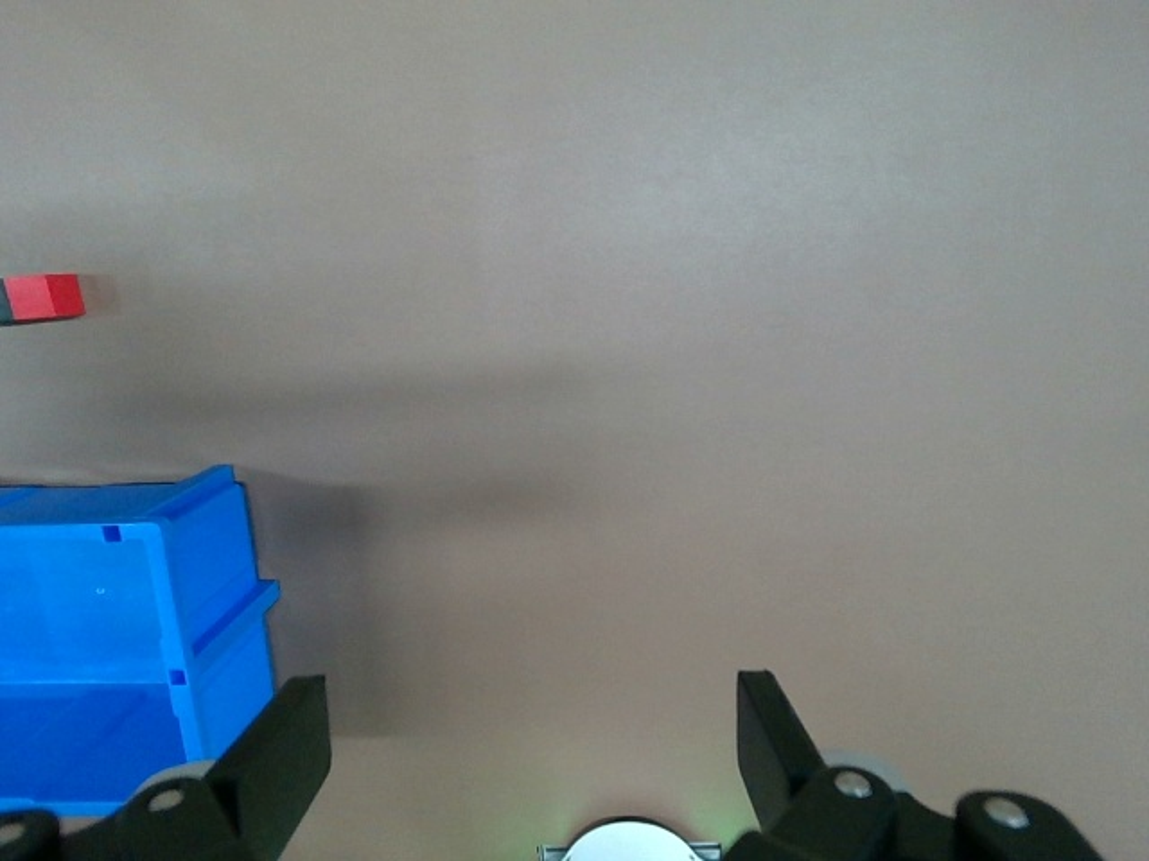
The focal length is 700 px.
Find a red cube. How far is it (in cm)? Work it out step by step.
Pixel: (43, 296)
Endpoints: (40, 274), (43, 319)
Span in the image = sqrt((43 - 40)**2 + (319 - 274)**2) = 45 px
Physical span ~ 3.6 cm
Depth = focal length * physical span / span in the image = 700 * 3.6 / 45 = 56.0 cm
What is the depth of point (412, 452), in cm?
62.3
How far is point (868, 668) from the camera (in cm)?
64.5
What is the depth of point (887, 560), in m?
0.619
